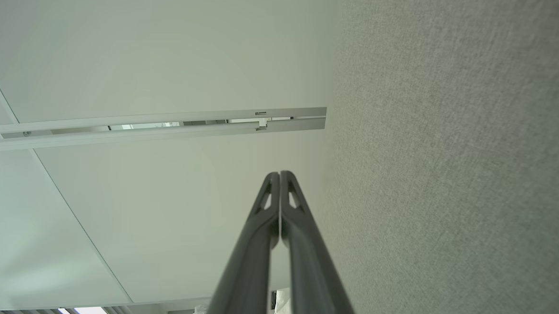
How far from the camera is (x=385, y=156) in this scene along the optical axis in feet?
0.777

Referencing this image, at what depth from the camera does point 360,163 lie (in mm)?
291

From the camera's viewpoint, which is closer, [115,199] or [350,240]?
[350,240]

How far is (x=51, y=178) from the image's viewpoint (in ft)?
2.632

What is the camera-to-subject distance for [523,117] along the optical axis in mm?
117

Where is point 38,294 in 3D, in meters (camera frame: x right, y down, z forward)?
(-1.285, 0.738, 1.131)

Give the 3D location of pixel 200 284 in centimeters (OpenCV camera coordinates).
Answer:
(-41.0, 66.2, 118.7)

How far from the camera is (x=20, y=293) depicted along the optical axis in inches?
43.73

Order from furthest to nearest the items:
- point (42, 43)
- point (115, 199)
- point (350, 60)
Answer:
1. point (115, 199)
2. point (42, 43)
3. point (350, 60)

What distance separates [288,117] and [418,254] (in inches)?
24.38

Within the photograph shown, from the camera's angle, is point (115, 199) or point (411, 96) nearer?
point (411, 96)

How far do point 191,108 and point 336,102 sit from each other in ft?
1.658

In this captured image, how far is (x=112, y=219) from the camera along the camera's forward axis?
92.0 centimetres

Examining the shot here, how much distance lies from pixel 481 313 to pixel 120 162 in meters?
0.950

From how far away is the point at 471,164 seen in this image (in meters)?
0.147

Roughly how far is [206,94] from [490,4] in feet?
2.221

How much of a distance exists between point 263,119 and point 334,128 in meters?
0.410

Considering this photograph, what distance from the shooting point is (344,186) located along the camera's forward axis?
345 millimetres

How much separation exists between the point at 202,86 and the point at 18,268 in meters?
1.315

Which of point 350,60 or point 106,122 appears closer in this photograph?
point 350,60

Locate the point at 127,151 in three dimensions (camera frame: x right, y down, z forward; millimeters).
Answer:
(-518, -20, 777)

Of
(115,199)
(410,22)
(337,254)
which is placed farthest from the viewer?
(115,199)

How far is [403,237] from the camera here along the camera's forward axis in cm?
21.4
